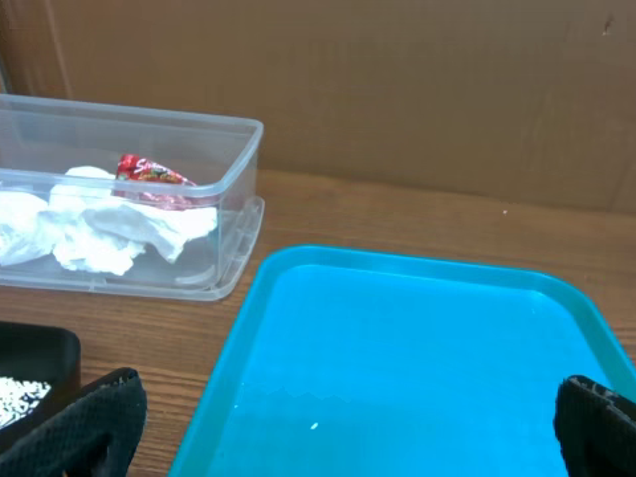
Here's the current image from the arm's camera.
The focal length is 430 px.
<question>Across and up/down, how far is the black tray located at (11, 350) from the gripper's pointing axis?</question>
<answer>Left: 8.6 inches, down: 4.4 inches.</answer>
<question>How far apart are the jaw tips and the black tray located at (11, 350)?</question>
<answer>11.2 inches.</answer>
